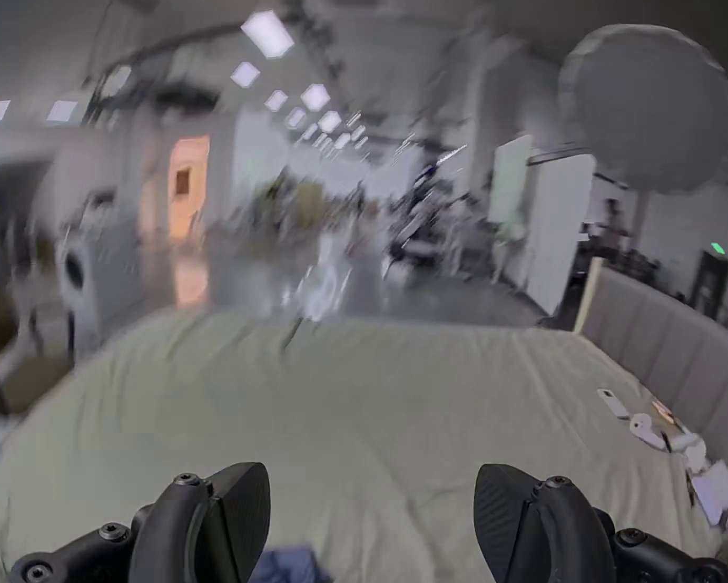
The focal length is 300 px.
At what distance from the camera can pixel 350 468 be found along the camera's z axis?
53.2cm

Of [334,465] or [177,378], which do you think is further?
[177,378]

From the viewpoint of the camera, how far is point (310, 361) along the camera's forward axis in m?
1.00

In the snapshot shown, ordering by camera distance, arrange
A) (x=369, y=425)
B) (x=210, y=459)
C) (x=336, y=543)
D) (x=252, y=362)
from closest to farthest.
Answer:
(x=336, y=543)
(x=210, y=459)
(x=369, y=425)
(x=252, y=362)

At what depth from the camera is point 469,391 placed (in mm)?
812

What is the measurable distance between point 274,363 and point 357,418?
0.41 metres

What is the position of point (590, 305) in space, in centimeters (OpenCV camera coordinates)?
(98.5, 3.1, 106.9)

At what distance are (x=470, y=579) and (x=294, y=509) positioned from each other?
322 millimetres

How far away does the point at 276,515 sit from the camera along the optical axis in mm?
410

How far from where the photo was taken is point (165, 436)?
58.0 cm

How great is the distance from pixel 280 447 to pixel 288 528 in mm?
216

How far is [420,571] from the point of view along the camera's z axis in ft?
1.01

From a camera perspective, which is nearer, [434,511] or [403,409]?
[434,511]

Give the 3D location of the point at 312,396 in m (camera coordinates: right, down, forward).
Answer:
(-0.145, 0.290, 0.793)

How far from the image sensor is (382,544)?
36.0 centimetres

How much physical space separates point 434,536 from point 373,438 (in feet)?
0.92

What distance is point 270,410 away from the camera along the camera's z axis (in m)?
0.72

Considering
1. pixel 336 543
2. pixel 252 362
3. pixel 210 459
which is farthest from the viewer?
pixel 252 362

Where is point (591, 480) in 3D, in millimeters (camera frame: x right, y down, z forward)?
(491, 386, 427)

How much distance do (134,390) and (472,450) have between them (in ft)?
3.35

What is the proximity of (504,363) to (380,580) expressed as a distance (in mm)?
863

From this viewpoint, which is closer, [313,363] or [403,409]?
[403,409]

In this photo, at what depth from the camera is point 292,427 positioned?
65.8cm
